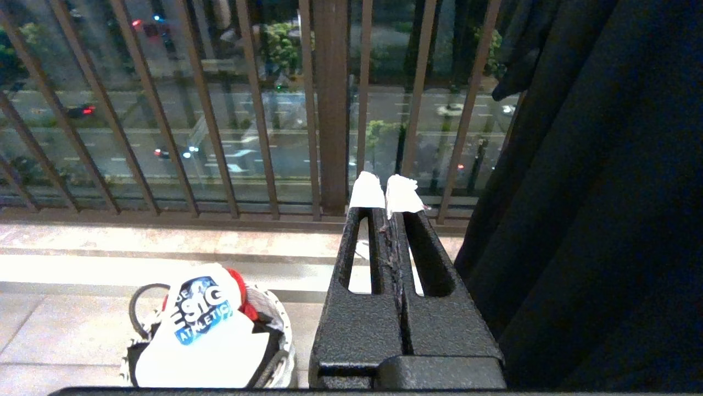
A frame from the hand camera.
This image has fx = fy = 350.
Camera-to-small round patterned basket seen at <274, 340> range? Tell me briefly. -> Close to 791mm.
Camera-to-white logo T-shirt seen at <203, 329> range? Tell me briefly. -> Close to 749mm.
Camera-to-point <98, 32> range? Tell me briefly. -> Close to 818mm.
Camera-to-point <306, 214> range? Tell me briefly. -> Close to 1147mm.
